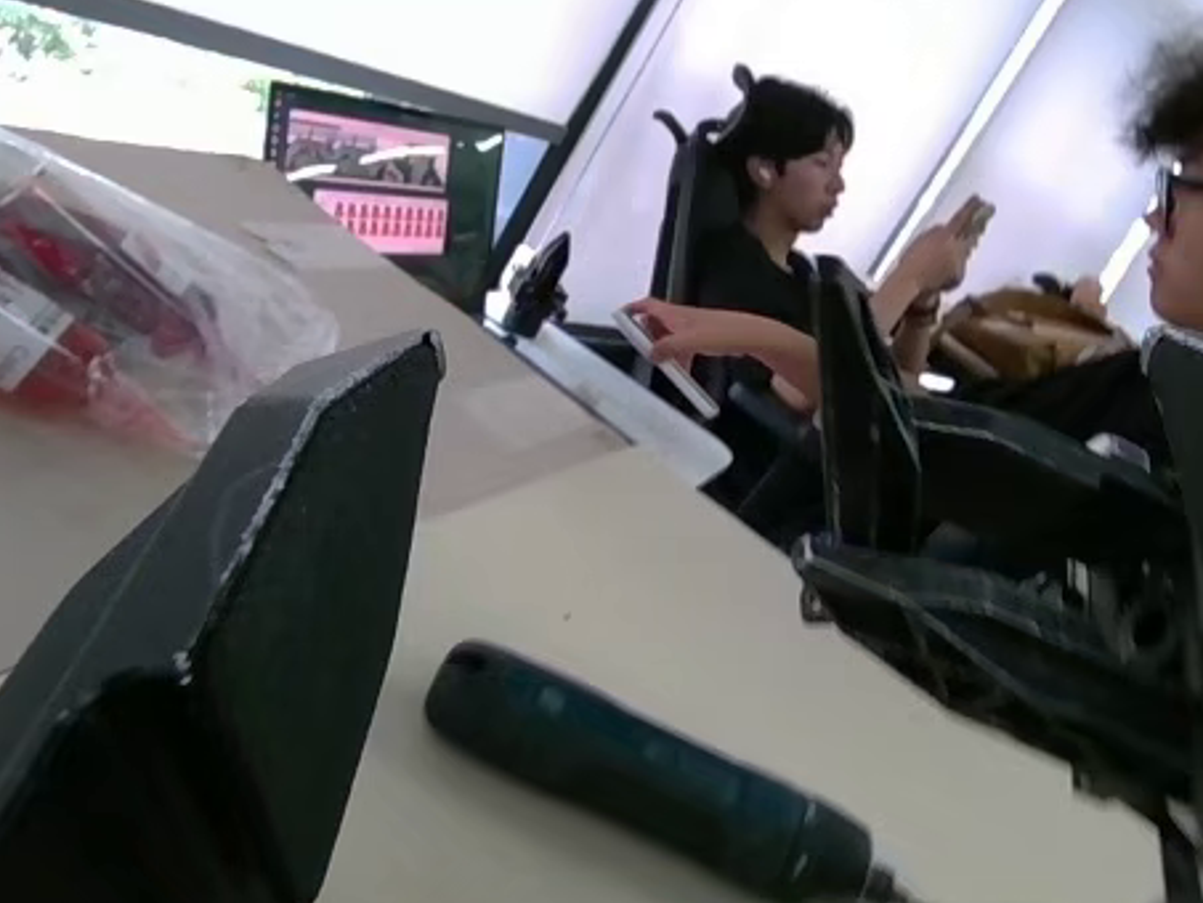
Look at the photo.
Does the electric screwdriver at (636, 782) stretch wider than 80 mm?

No

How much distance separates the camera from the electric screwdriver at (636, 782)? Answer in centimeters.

37.1 cm

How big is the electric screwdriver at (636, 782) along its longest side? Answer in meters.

0.198 m

